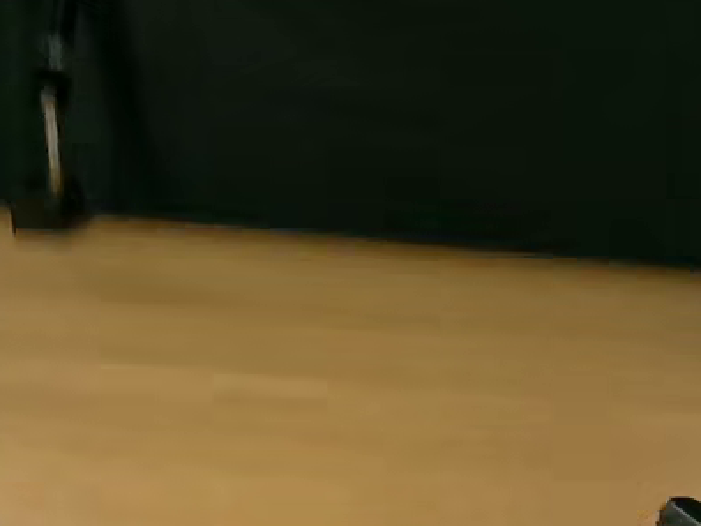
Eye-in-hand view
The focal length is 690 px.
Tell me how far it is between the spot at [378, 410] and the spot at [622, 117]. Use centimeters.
roughly 41.9 cm
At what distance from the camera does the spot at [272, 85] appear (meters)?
roughly 0.682 m
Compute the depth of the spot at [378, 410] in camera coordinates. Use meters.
roughly 0.431 m
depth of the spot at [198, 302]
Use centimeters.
roughly 52.1 cm
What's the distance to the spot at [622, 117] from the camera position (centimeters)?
roughly 67.9 cm
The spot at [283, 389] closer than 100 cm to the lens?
yes
